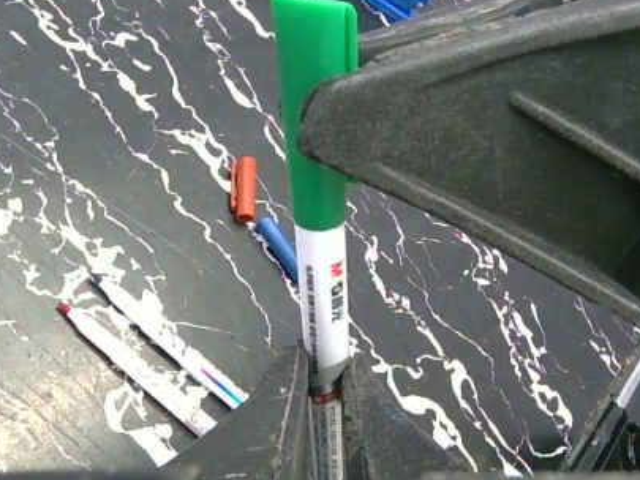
(1) Please report the distance between the lens and point 572,157. Tell me briefly.
Solution: The picture puts point 572,157 at a depth of 4.4 inches.
(2) Depth to point 95,352, please. Tell me briefly.
Solution: The distance from the camera to point 95,352 is 11.6 inches.
(3) Depth reading at point 239,354? Tell me briefly.
Solution: The camera sees point 239,354 at a depth of 13.1 inches.
(4) Between point 523,341 and point 452,416, which is at greater depth? Use a full sentence.
Solution: Depth comparison of point 523,341 and point 452,416: the farther is point 523,341.
(5) depth of point 133,176
Tell me briefly.
Solution: From the lens, point 133,176 is about 13.8 inches away.
(6) What's the camera depth reading for point 541,419? Tell me briefly.
Solution: Point 541,419 sits 17.0 inches from the camera.
